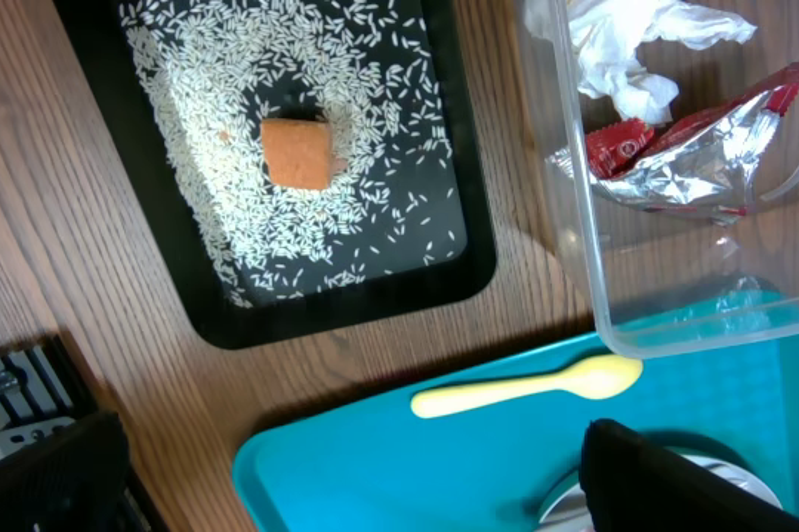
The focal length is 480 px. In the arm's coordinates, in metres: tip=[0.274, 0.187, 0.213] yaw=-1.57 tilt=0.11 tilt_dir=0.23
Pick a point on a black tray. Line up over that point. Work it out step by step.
Black tray: pixel (233, 327)
Spot straight below the gripper: (362, 203)
Offset right in the image ≈ -0.084 m
Offset up in the image ≈ -0.081 m
Image right, in the arm's axes = (cos(yaw), sin(yaw)) = (cos(-1.57), sin(-1.57)) = (0.001, -1.000)
Image up, in the arm's axes = (-sin(yaw), cos(yaw)) = (1.000, 0.001)
Move = offset right × image right + offset up × image up = -0.084 × (0.001, -1.000) + (-0.081) × (1.000, 0.001) = (-0.081, 0.084) m
New position = tip + move = (0.274, 0.187) + (-0.081, 0.084) = (0.193, 0.271) m
Length of the move = √((-0.081)² + 0.084²) = 0.117 m
Lined up before moving (within 0.02 m)? 0.117 ≥ 0.02, so no
